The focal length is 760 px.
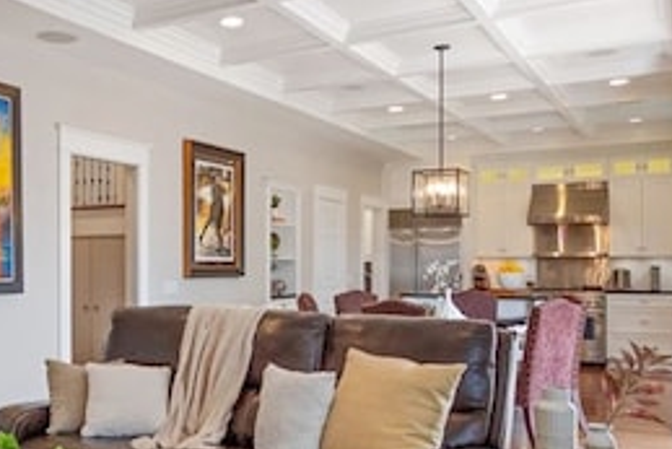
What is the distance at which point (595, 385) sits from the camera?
8246mm

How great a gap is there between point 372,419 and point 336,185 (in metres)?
6.49

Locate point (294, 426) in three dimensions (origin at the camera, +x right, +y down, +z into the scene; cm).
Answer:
(-17, 77, 286)

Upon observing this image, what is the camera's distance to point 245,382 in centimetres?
328

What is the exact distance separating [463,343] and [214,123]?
419 centimetres

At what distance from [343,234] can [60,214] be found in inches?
189

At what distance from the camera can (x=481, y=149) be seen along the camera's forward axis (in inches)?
402

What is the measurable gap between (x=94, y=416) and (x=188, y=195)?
3350mm

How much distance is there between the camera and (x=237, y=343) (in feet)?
11.0

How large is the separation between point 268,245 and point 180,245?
1489 millimetres

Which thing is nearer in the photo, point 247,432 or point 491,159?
point 247,432

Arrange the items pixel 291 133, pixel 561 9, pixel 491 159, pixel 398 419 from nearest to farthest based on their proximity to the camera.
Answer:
pixel 398 419, pixel 561 9, pixel 291 133, pixel 491 159

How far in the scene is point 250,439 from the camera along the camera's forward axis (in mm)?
3116

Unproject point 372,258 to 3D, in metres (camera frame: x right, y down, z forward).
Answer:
(0.41, 0.46, 10.23)

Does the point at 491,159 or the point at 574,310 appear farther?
the point at 491,159

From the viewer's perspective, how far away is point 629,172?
986 centimetres

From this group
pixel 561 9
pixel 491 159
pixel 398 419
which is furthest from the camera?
pixel 491 159

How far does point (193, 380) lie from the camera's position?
3.30 meters

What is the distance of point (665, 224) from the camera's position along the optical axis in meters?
9.66

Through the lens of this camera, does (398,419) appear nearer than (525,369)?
Yes

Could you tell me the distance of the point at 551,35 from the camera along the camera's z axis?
19.5 feet

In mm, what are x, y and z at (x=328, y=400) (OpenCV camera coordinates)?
(-43, 681, 2934)

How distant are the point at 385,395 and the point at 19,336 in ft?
9.28
